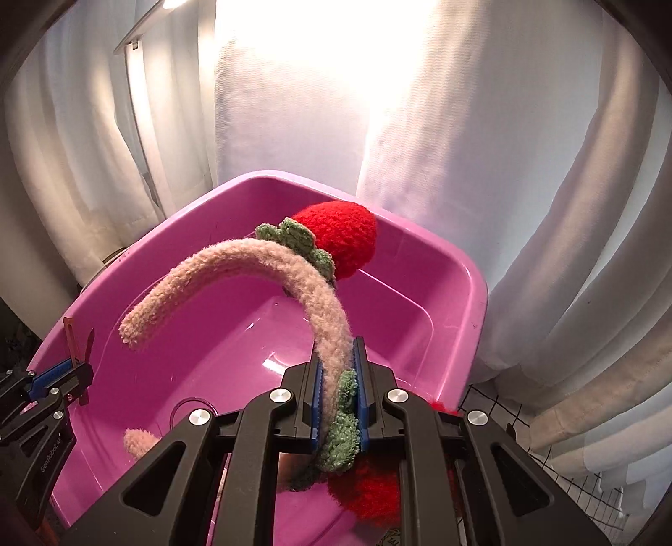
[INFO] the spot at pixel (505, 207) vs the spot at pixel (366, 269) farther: The spot at pixel (366, 269).
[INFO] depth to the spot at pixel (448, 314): 184 mm.
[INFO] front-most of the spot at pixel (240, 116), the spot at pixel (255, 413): The spot at pixel (255, 413).
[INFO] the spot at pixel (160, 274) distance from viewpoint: 198 mm.
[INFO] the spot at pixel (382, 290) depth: 249 mm.
